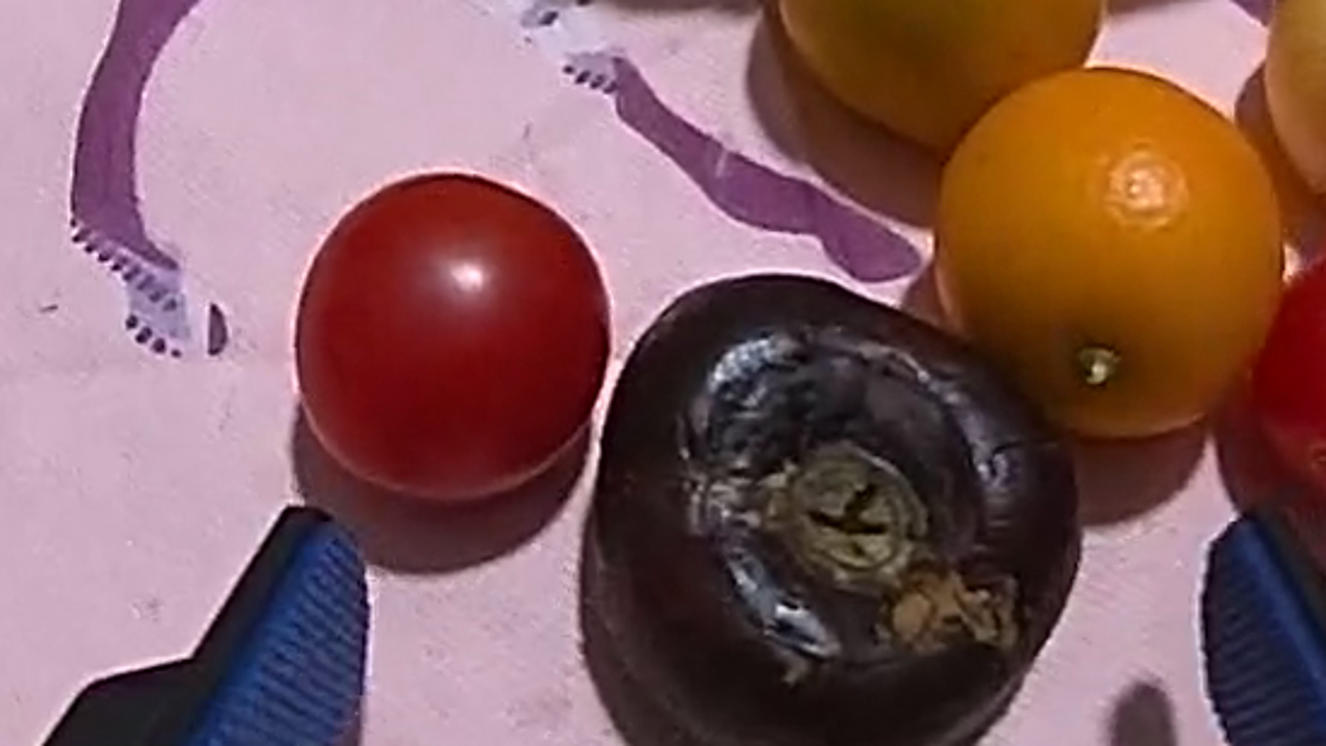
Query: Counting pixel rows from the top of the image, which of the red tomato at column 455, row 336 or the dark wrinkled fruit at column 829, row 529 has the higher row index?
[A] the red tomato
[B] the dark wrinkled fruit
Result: B
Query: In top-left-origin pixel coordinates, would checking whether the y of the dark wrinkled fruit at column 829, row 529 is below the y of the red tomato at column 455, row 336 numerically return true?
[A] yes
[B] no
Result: B
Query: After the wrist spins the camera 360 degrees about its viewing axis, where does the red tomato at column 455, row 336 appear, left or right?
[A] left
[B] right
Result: A
